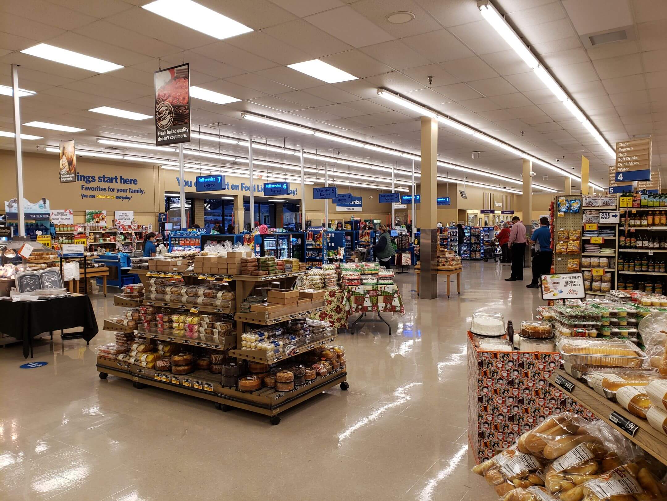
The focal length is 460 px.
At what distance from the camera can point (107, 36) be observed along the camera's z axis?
588cm

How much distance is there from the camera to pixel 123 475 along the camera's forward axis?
3188 millimetres

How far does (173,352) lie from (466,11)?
5.03 meters

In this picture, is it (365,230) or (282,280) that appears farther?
(365,230)

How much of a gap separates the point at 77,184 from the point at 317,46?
12.2 metres

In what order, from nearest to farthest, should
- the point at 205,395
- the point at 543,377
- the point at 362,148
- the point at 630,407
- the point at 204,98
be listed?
the point at 630,407
the point at 543,377
the point at 205,395
the point at 204,98
the point at 362,148

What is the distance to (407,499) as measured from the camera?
2883 mm

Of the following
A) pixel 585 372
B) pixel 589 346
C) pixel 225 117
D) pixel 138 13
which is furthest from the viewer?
pixel 225 117

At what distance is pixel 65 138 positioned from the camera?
12406mm

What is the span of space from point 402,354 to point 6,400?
444 cm

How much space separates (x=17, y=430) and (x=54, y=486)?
1.20 meters

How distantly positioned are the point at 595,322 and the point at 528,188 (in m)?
14.6

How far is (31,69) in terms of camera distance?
7094 mm

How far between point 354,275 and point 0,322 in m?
4.99

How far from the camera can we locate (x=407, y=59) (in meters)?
6.88

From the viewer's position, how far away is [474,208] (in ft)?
94.8

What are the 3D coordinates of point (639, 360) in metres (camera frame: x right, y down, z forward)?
(1.32, 0.47, 1.99)

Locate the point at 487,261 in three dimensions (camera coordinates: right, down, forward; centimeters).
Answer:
(713, 52, 2136)

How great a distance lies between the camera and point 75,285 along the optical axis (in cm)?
1051

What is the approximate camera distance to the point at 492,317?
3416 millimetres

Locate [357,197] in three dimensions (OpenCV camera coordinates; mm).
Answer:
(1463, -3280, 28625)

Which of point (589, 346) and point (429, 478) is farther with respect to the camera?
point (429, 478)

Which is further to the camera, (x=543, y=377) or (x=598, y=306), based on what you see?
(x=598, y=306)
